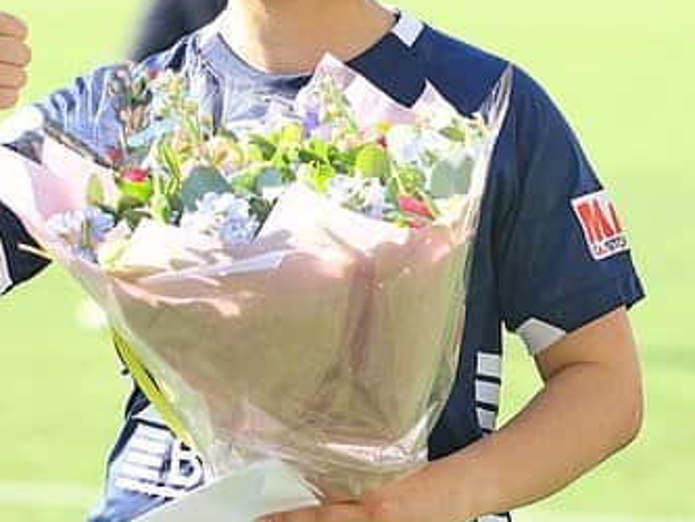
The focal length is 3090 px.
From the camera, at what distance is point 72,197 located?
9.25 ft

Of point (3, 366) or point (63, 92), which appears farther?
point (3, 366)

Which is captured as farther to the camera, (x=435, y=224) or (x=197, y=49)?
(x=197, y=49)

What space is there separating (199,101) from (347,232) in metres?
0.32

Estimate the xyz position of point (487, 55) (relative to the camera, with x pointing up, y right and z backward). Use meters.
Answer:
(0.22, 0.15, -3.27)

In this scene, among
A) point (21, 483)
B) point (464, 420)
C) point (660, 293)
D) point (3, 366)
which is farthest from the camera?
point (660, 293)

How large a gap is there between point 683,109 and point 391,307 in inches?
589

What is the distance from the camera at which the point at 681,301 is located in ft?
33.7

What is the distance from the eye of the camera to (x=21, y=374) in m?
8.74

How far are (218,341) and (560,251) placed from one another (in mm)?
533

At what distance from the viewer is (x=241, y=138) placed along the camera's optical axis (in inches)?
112

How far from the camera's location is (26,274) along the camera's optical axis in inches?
130

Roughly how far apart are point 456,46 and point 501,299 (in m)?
0.28

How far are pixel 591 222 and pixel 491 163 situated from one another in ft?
0.45

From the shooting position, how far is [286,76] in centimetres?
318

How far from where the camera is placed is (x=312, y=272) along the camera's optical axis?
105 inches

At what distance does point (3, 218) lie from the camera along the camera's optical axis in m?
3.27

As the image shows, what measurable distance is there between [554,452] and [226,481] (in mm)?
378

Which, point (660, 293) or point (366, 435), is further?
point (660, 293)

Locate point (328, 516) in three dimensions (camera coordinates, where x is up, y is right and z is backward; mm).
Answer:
(-234, -17, -2830)

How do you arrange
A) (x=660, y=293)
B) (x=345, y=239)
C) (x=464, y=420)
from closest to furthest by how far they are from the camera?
(x=345, y=239) < (x=464, y=420) < (x=660, y=293)

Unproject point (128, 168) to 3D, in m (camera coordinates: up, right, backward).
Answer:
(0.09, -0.20, -2.83)

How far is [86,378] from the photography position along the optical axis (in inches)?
342
